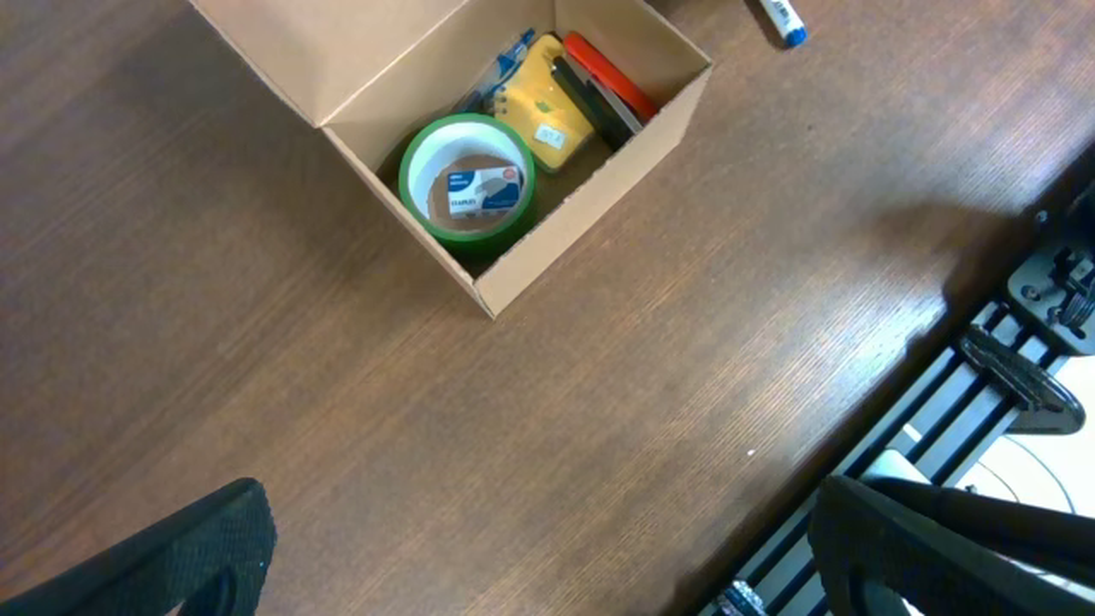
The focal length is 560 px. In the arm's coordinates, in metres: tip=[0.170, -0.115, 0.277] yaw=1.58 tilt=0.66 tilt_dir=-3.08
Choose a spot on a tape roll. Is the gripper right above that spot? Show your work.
Tape roll: pixel (466, 136)
Where the gripper would land: (562, 442)
Error right in the image ~ -0.067 m
Error up in the image ~ 0.207 m
Image right, in the arm's axes = (cos(yaw), sin(yaw)) = (cos(1.58), sin(1.58)) = (-0.009, 1.000)
Image up, in the arm's axes = (-sin(yaw), cos(yaw)) = (-1.000, -0.009)
Move = error right * image right + error up * image up = -0.067 * (-0.009, 1.000) + 0.207 * (-1.000, -0.009) = (-0.206, -0.069) m
New position = tip + move = (0.170, -0.115) + (-0.206, -0.069) = (-0.036, -0.184) m
Distance to move = sqrt((-0.206)**2 + (-0.069)**2) = 0.217 m
Lined up (within 0.02 m)? 0.217 >= 0.02, so no
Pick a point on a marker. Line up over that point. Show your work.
Marker: pixel (793, 24)
Where the gripper would land: (562, 442)
Error right in the image ~ 0.173 m
Error up in the image ~ 0.307 m
Image right, in the arm's axes = (cos(yaw), sin(yaw)) = (cos(1.58), sin(1.58)) = (-0.009, 1.000)
Image up, in the arm's axes = (-sin(yaw), cos(yaw)) = (-1.000, -0.009)
Move = error right * image right + error up * image up = 0.173 * (-0.009, 1.000) + 0.307 * (-1.000, -0.009) = (-0.309, 0.170) m
New position = tip + move = (0.170, -0.115) + (-0.309, 0.170) = (-0.139, 0.055) m
Distance to move = sqrt((-0.309)**2 + 0.170**2) = 0.353 m
Already lined up (within 0.02 m)? 0.353 >= 0.02, so no
